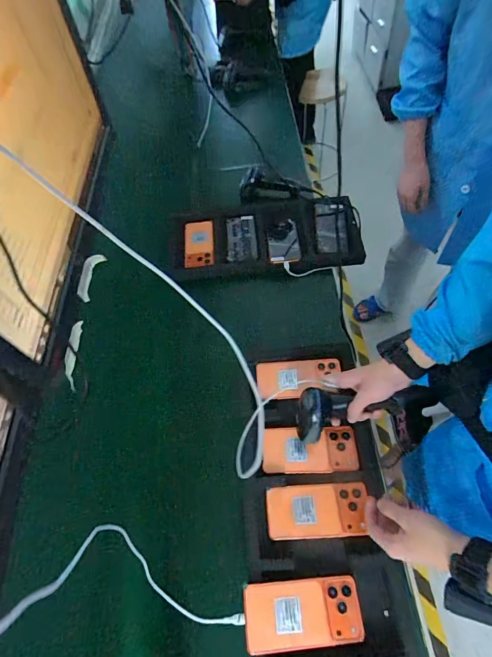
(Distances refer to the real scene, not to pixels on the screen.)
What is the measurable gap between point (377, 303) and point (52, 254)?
136.6cm

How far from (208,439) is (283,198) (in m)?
0.649

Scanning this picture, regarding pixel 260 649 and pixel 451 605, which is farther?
pixel 260 649

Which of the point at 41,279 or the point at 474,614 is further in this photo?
the point at 474,614

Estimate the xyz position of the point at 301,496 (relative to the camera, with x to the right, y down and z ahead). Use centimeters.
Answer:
(8.9, 27.4, 56.8)

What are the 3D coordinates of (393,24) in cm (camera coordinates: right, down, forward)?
(63.1, -130.3, 153.3)

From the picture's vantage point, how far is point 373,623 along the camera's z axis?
0.484 meters

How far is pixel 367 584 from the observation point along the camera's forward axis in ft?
1.650

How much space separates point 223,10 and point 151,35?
510 mm

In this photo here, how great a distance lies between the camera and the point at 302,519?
0.551 metres

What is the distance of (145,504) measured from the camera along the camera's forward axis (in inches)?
20.41

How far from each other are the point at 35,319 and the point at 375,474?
0.541m

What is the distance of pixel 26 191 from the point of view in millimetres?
271

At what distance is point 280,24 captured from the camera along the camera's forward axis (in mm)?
1154

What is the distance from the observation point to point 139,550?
486mm

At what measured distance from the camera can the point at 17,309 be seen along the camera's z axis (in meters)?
0.254

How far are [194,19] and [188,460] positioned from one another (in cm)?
147.6

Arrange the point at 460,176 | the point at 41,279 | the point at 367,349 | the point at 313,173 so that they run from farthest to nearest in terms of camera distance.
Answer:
the point at 313,173 > the point at 367,349 > the point at 460,176 > the point at 41,279

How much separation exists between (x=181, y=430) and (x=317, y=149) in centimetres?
169.8

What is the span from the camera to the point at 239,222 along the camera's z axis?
91.4 cm

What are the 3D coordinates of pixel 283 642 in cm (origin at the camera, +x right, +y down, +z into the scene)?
(5.1, 42.1, 46.6)

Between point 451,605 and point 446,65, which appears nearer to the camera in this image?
point 451,605

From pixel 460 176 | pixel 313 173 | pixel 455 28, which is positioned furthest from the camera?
pixel 313 173
